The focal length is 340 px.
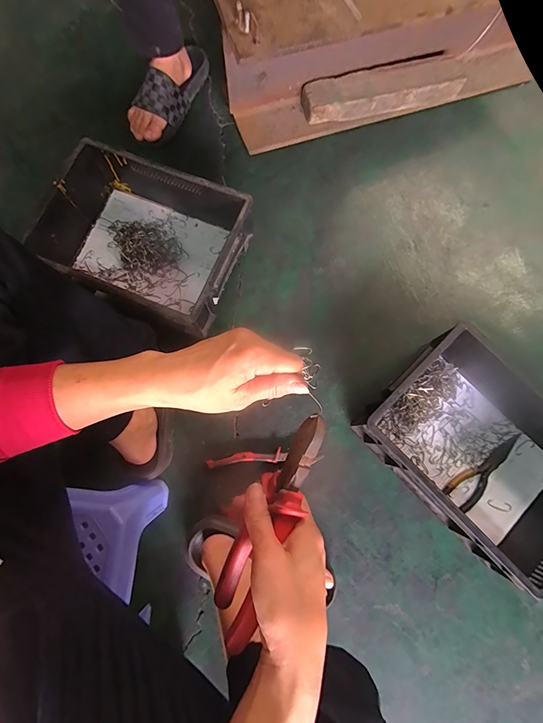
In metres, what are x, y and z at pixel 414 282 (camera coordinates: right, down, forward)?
(0.291, -0.161, 0.709)

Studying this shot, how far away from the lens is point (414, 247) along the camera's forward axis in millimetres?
728

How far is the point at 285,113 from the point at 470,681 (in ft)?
3.672

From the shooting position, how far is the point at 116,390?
0.844ft

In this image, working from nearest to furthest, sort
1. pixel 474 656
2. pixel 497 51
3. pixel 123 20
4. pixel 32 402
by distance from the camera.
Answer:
1. pixel 32 402
2. pixel 474 656
3. pixel 123 20
4. pixel 497 51

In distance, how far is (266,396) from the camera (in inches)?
10.75

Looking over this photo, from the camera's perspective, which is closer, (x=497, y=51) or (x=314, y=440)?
(x=314, y=440)

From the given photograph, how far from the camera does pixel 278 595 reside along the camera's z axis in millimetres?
224

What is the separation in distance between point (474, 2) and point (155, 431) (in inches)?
36.61

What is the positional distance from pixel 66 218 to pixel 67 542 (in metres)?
0.547

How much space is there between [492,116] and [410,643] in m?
1.084

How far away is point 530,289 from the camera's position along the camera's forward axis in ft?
2.339

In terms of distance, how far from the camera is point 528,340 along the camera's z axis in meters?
0.696

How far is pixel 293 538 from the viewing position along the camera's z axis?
255 mm

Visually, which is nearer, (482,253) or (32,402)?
(32,402)

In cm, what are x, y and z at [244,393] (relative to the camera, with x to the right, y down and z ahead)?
(-2.2, 2.5, 26.7)

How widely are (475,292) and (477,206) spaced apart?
20.0 centimetres

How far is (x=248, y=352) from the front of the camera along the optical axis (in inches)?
10.16

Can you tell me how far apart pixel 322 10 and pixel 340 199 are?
306 millimetres

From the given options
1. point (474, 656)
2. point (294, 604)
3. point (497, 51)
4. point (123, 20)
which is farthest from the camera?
point (497, 51)

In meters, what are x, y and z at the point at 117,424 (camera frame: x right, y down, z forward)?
(-0.223, 0.091, 0.491)

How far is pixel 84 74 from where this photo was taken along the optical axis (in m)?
0.750

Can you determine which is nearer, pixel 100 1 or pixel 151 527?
pixel 151 527
